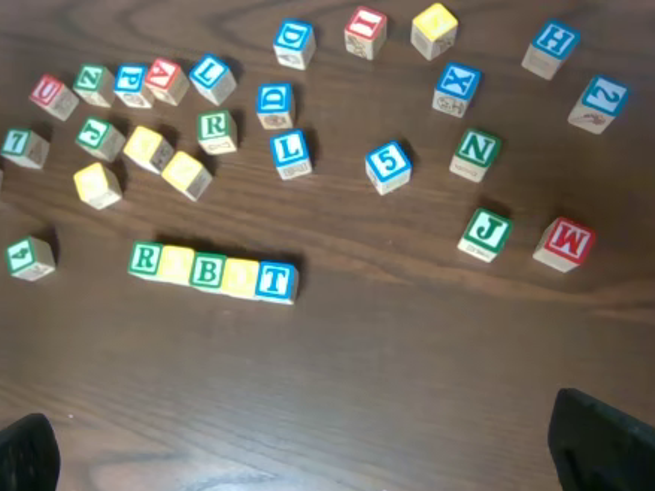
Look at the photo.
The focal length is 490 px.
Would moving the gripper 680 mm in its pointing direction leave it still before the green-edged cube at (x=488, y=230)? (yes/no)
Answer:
no
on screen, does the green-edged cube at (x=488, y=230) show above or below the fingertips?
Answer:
above
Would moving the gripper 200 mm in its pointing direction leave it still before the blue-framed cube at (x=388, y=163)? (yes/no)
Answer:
yes
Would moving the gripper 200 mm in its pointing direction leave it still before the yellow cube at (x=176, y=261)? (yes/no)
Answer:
yes
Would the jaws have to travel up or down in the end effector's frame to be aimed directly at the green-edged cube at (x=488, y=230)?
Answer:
down
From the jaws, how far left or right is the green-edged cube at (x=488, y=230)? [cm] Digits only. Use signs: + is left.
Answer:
-15.8
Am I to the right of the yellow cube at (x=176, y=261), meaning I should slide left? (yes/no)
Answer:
yes
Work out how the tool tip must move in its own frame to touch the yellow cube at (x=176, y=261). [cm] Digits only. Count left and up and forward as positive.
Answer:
10.2, -10.4, 32.0
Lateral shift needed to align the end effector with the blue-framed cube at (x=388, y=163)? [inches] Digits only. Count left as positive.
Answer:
-3.3
